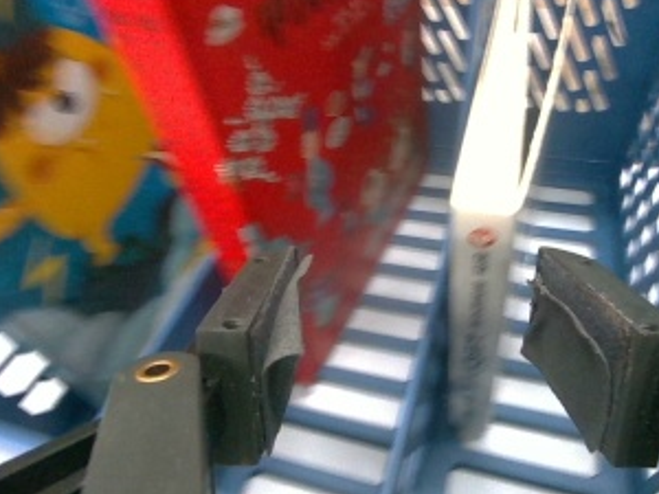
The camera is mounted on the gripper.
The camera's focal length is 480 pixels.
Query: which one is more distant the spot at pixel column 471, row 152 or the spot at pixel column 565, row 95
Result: the spot at pixel column 565, row 95
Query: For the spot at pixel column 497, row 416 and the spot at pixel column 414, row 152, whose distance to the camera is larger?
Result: the spot at pixel column 414, row 152
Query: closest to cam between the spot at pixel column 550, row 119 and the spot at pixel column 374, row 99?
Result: the spot at pixel column 374, row 99
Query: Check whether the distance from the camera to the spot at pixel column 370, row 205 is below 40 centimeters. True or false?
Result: true
